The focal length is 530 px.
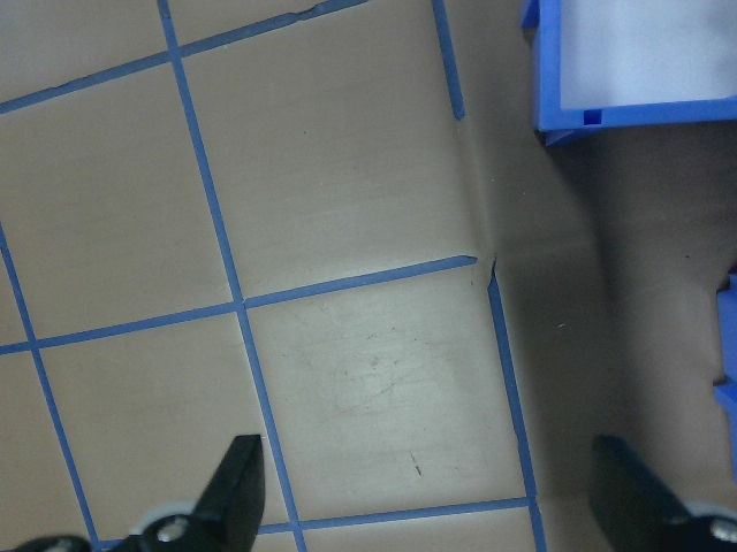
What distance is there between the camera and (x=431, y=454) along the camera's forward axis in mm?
519

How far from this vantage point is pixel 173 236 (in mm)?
529

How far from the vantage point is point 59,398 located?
582 mm

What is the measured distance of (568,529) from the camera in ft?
1.664

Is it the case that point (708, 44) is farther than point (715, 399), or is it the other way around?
point (715, 399)

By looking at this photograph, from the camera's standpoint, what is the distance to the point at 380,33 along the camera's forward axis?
18.30 inches

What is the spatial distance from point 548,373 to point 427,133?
0.243 m

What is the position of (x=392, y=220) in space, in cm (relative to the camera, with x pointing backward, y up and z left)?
(-48.9, 5.2, -1.7)

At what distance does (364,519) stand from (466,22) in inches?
18.93

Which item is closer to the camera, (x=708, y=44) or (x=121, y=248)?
(x=708, y=44)

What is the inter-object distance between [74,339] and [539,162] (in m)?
0.503

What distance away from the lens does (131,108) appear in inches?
20.27

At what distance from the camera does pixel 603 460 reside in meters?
0.131

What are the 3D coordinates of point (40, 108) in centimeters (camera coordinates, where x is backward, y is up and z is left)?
(-53.1, 16.8, 33.2)

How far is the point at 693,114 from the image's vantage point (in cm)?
33.3

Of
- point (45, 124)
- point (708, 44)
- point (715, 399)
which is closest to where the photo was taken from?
point (708, 44)

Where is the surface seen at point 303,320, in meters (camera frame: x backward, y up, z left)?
(-0.520, -0.043, 0.068)

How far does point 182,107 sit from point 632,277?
439mm

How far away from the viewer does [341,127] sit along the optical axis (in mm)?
483

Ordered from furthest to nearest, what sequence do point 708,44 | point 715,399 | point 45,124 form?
1. point 45,124
2. point 715,399
3. point 708,44

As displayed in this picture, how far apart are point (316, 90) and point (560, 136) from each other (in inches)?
8.53

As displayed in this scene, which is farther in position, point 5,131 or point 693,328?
point 5,131

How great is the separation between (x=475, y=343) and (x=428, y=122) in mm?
205
